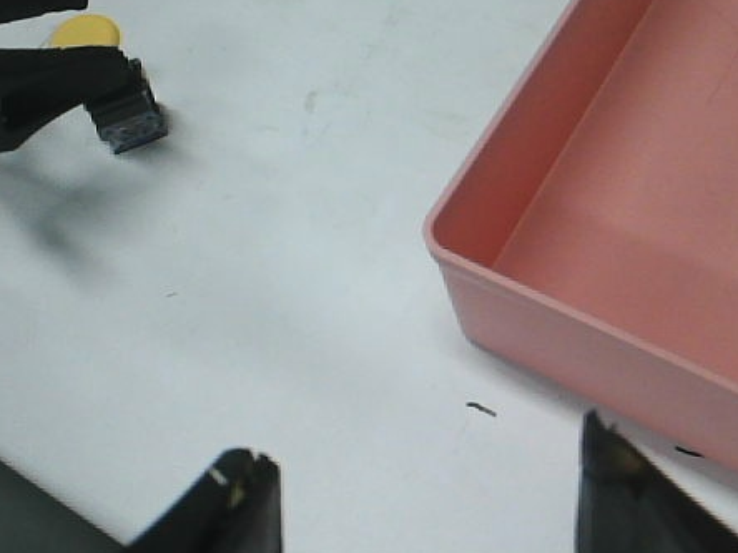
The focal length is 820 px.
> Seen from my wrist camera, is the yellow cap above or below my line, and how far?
41 mm up
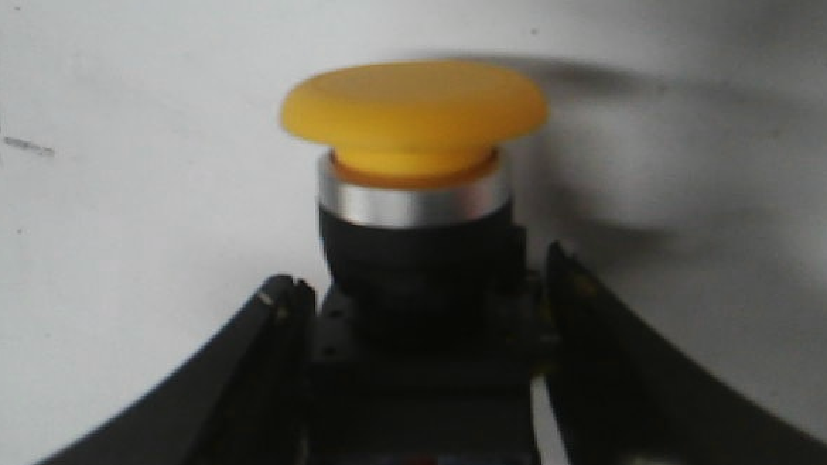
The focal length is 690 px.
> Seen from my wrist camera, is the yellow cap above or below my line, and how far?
39 mm up
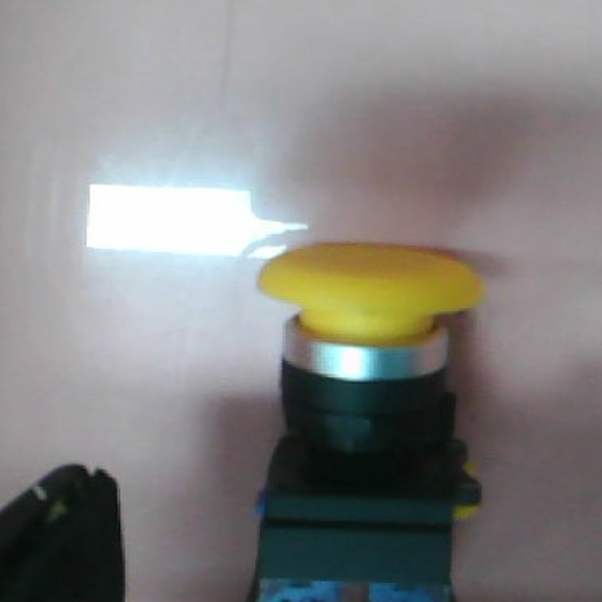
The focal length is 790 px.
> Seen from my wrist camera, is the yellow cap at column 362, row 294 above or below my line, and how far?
29 mm up
